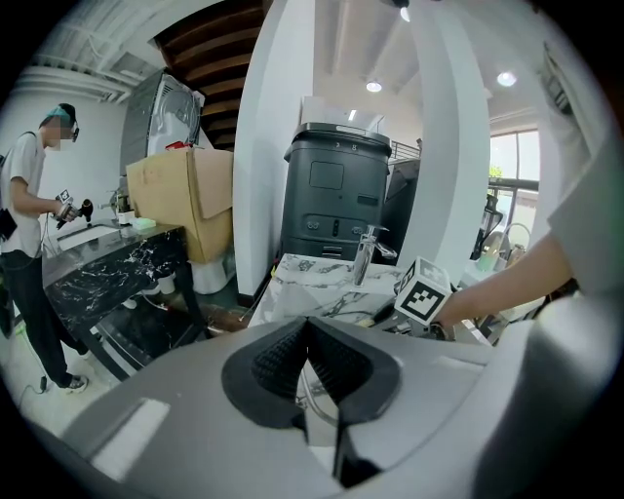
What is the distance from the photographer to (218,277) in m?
0.931

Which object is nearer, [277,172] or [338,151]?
[338,151]

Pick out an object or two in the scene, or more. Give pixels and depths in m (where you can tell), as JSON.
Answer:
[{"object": "cardboard box", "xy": [185, 190], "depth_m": 0.412}, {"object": "black marble bench", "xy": [106, 262]}, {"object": "window", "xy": [512, 175]}, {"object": "white column", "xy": [284, 128], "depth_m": 0.911}]

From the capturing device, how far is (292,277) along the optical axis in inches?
16.36

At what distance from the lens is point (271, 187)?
2.907 feet

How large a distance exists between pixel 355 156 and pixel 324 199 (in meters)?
0.263

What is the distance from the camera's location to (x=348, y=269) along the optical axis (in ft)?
1.448

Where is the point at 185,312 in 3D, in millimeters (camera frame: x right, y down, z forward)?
(-697, 361, 639)

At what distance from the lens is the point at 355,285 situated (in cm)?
40.9

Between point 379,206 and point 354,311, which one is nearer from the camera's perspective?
point 354,311

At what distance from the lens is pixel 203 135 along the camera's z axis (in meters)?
1.583

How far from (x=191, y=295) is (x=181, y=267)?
0.166 metres

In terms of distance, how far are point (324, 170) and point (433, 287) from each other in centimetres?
65.2

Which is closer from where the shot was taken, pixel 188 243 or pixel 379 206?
pixel 188 243

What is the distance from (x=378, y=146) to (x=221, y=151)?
28.19 inches

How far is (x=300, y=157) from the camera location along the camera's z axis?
0.651m

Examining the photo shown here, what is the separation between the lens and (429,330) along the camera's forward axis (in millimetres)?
191

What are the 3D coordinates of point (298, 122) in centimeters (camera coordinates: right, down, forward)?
(-12.9, -145.0, 138.1)
